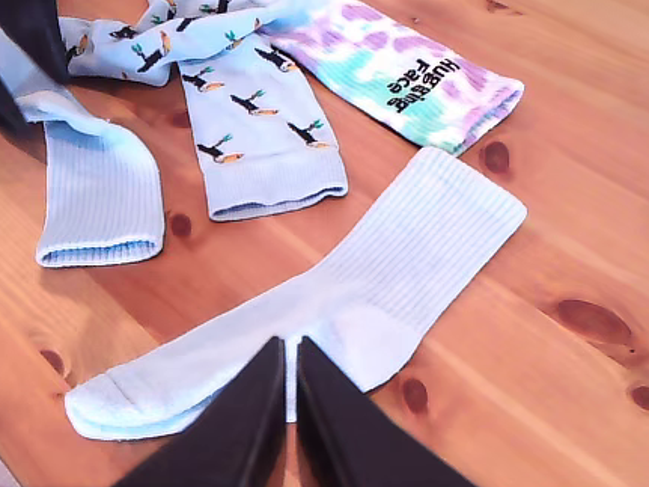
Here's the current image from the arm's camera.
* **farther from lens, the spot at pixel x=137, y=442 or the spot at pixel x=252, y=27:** spot at pixel x=252, y=27
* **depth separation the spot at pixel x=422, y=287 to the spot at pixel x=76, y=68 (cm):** 10.2
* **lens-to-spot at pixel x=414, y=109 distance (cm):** 40.5
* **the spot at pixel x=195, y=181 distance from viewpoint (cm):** 39.3
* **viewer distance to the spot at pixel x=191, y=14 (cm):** 44.2
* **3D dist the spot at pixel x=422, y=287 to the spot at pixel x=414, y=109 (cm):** 12.2
